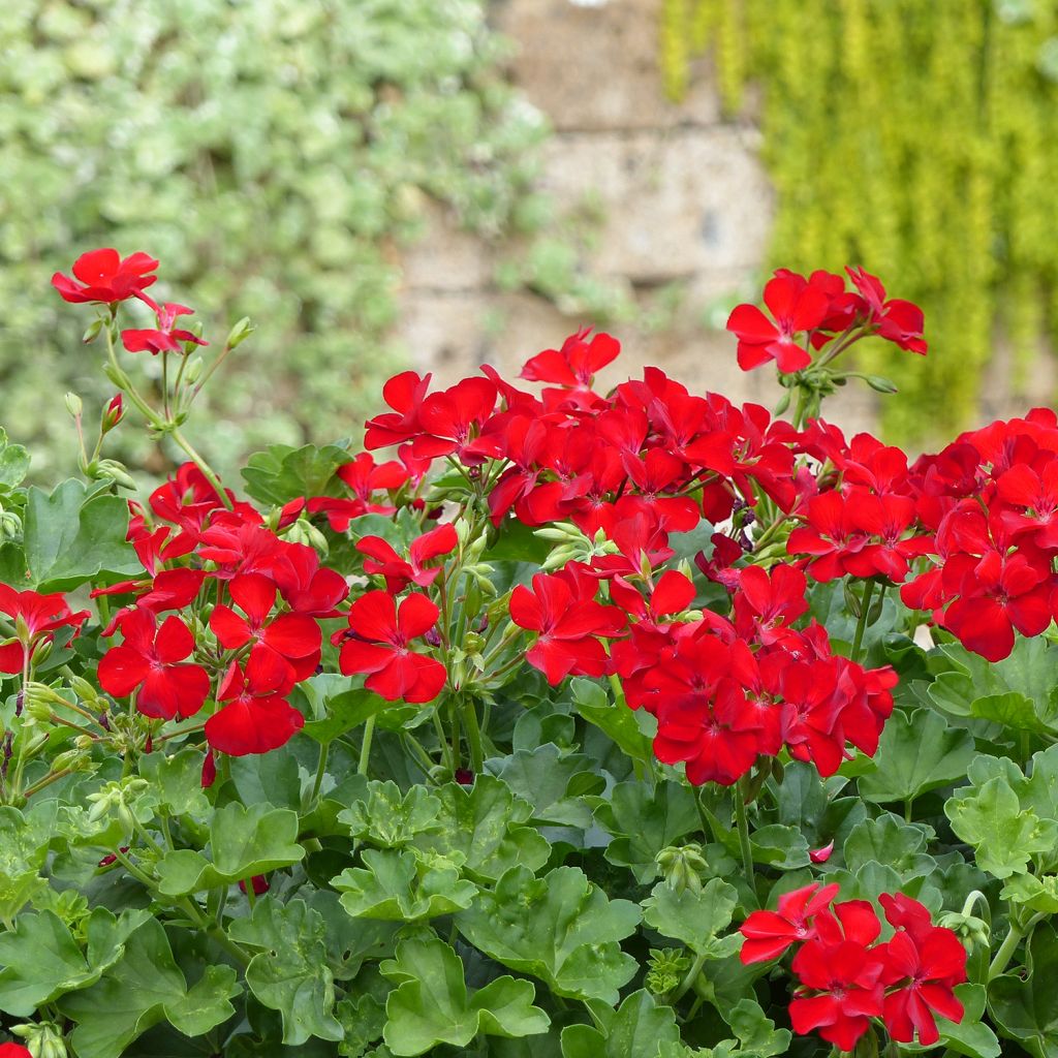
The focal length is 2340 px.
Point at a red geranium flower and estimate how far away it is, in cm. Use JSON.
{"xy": [920, 971], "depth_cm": 90.4}
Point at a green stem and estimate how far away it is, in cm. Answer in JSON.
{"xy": [745, 839], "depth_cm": 100.7}
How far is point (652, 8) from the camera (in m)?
3.855
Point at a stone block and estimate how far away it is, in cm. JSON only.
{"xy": [666, 200], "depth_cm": 394.9}
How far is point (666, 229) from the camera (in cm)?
396.7
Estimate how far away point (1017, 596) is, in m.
1.016
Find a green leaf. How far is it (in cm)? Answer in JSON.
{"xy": [556, 932], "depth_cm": 98.7}
